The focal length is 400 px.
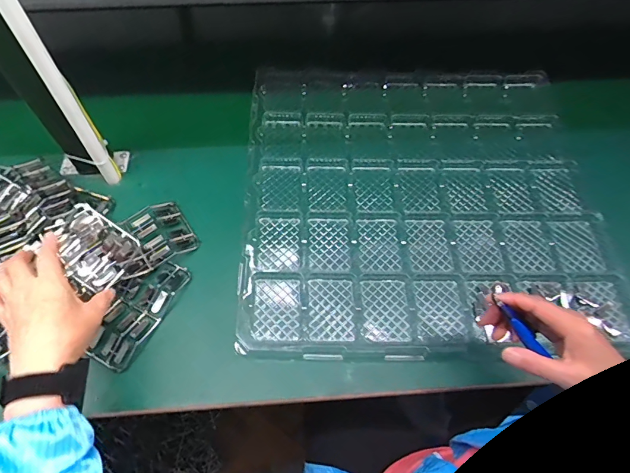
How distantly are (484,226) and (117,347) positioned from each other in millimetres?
524

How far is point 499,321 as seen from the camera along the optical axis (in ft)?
1.401

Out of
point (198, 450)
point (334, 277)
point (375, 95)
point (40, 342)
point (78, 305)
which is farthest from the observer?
point (198, 450)

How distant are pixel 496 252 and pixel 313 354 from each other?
0.298m

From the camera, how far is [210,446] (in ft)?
3.187

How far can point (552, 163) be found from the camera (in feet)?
2.101

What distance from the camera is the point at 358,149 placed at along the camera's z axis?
2.131ft

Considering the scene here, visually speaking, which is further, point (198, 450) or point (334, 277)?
point (198, 450)

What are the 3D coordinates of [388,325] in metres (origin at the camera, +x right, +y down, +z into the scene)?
(0.095, 0.116, 0.516)

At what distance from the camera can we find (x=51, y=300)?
0.369m

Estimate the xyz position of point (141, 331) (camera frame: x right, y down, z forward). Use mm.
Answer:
(-214, 117, 482)

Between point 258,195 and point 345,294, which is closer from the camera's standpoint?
point 345,294

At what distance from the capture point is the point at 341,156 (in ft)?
2.093

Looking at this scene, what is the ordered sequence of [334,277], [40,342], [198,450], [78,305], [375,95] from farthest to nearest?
[198,450] → [375,95] → [334,277] → [78,305] → [40,342]

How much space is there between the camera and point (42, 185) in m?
0.530

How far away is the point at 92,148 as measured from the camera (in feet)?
1.786

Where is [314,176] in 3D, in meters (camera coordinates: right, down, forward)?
(-0.001, -0.094, 0.621)

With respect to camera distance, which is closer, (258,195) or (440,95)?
(258,195)

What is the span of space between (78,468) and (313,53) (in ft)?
3.997

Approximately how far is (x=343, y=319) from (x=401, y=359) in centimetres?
8.5

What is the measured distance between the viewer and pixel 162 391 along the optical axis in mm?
463

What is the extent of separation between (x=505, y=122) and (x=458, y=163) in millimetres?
124

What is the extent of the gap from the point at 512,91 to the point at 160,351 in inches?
28.49
